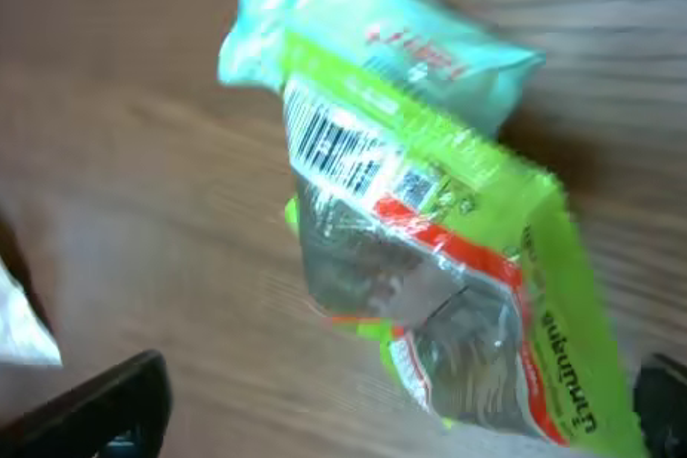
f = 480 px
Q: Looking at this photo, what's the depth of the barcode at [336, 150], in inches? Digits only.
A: 6.2
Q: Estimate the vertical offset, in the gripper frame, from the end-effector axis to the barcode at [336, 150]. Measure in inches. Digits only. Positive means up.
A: 0.8
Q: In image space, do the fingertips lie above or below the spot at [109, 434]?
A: above
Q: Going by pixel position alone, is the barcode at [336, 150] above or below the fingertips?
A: above
